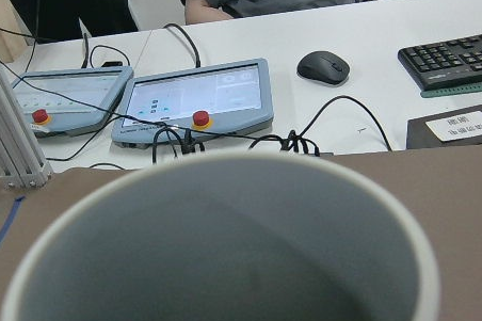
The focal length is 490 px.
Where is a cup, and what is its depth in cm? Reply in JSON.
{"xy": [272, 273], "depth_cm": 13.1}
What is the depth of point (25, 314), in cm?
9.3
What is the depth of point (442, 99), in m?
0.848
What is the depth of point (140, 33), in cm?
132.2
